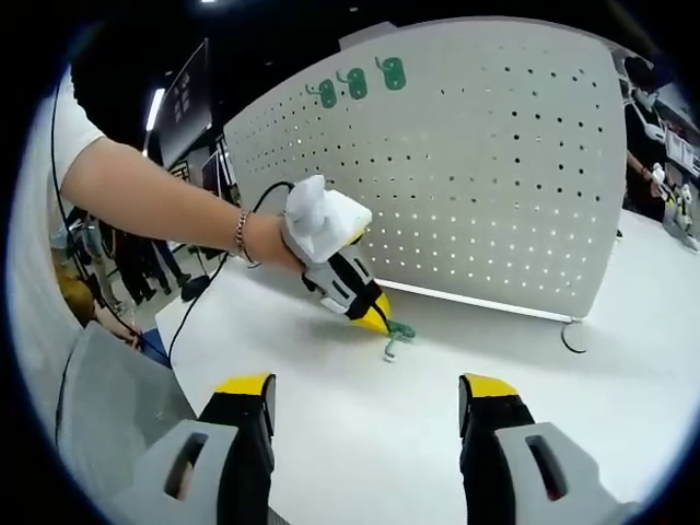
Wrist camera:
direct distance the point at (442, 314)–the point at (236, 211) (millimetres): 300
closest between the point at (166, 289) and the point at (325, 377): point at (325, 377)
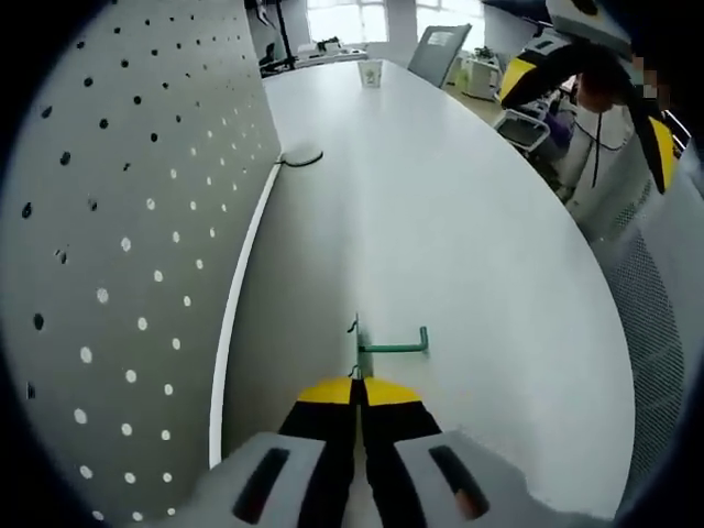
direct distance the point at (200, 119)–the point at (468, 395) (millimetres): 247
closest between the point at (468, 395) and the point at (370, 276): point at (468, 395)
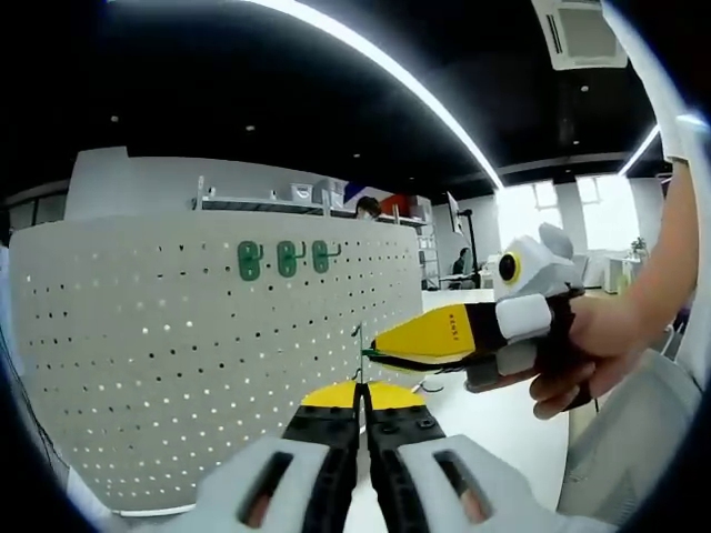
direct distance the point at (557, 239)–the point at (483, 199) (millimetres): 5826
closest between the point at (372, 242) and the point at (483, 199): point at (372, 242)
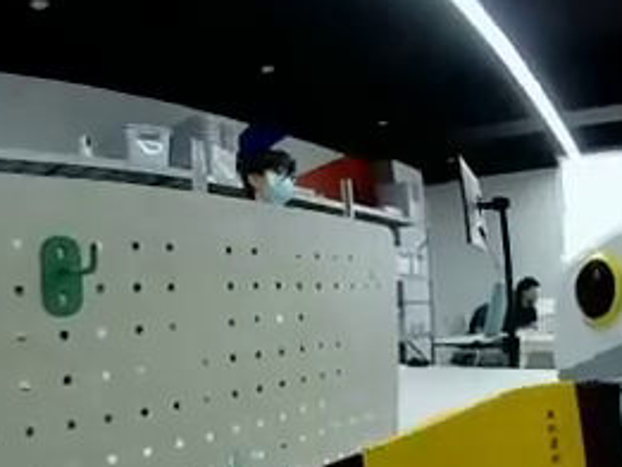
direct distance the point at (482, 55)–the point at (137, 284) (millimetres): 3912
closest between the point at (482, 55) and the point at (613, 184): point at (482, 55)
